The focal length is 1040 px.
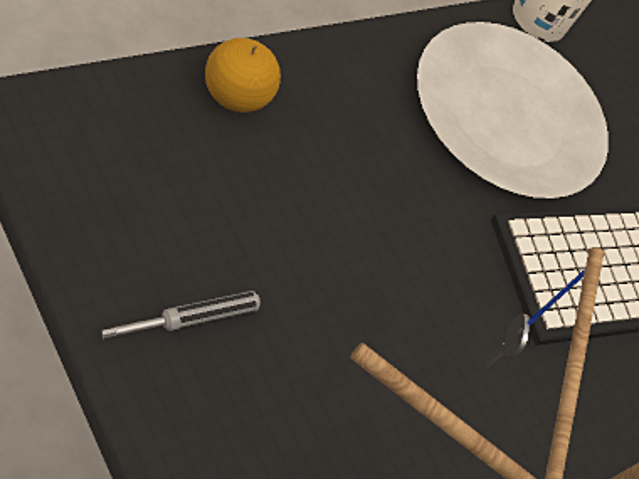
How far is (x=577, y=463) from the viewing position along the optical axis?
2.841ft

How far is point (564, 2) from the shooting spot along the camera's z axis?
3.491 feet

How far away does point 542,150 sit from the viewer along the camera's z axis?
103.3 cm

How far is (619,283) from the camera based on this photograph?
96.4 cm

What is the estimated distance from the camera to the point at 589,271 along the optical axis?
570 millimetres

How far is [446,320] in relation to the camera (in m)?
0.896

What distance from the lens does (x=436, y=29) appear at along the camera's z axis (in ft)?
3.527

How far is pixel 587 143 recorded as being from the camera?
104.6cm
